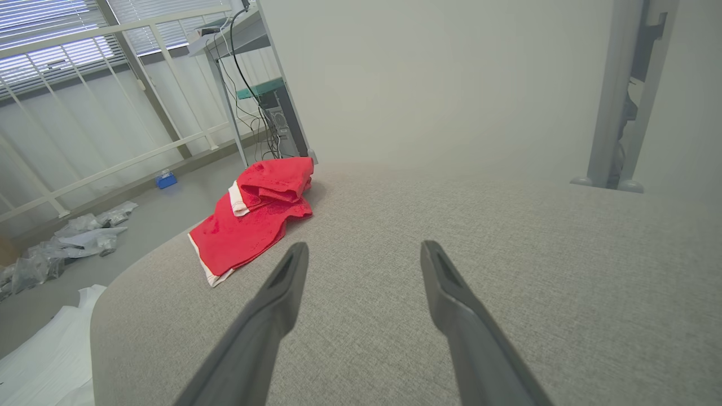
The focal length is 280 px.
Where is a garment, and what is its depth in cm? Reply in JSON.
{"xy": [251, 220], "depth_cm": 37.9}
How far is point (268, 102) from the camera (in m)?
1.493
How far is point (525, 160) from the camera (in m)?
0.608
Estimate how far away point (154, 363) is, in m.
0.241
